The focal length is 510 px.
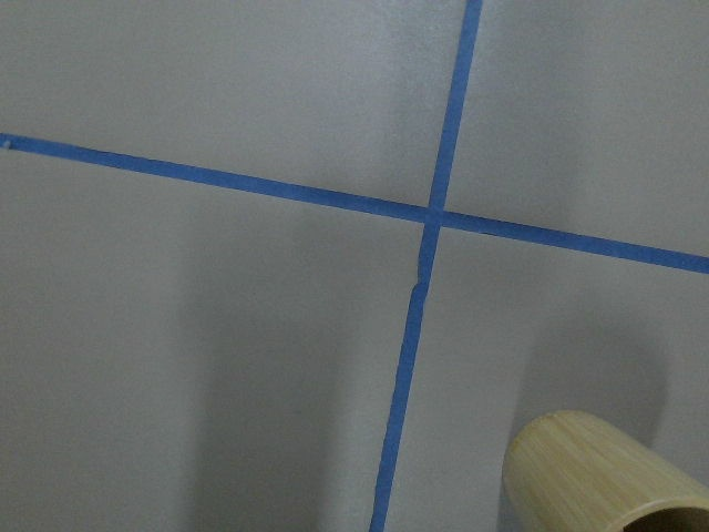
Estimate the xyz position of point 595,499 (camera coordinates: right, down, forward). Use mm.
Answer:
(104, 101, 219)

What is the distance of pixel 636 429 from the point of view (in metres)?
0.316

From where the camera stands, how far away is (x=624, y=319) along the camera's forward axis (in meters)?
0.317

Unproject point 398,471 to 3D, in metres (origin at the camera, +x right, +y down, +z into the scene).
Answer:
(0.028, 0.132, 0.324)

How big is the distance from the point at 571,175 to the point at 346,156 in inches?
5.57

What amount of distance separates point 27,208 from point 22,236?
1.9 centimetres

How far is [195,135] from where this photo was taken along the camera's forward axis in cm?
33.2

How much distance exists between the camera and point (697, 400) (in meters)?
0.315

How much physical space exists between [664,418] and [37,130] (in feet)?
1.452

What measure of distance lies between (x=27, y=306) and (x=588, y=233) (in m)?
0.366

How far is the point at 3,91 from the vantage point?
1.108ft

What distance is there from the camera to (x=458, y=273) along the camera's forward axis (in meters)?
0.323

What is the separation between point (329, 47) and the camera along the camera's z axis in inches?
12.88

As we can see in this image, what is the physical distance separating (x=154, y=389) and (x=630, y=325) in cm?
30.5

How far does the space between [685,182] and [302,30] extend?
258 millimetres

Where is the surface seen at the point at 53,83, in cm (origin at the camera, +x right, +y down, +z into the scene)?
(-19.9, -11.9, 33.6)

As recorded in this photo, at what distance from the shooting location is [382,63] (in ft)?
1.068

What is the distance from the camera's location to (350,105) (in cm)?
32.7
